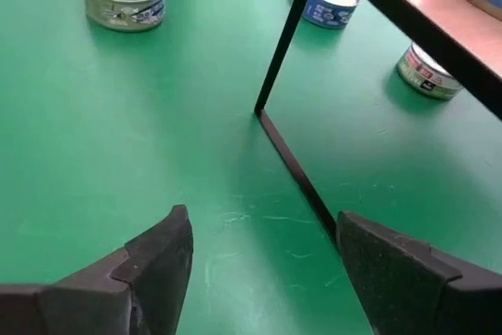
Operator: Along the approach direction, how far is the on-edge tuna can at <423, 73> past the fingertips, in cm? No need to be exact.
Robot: 28
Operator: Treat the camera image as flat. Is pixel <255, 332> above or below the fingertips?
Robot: below
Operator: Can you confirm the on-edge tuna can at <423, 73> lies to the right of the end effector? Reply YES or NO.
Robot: YES
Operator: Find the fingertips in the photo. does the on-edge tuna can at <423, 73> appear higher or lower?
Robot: higher
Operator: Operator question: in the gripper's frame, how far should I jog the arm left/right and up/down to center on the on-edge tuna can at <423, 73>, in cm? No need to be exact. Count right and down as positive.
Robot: (20, -4)
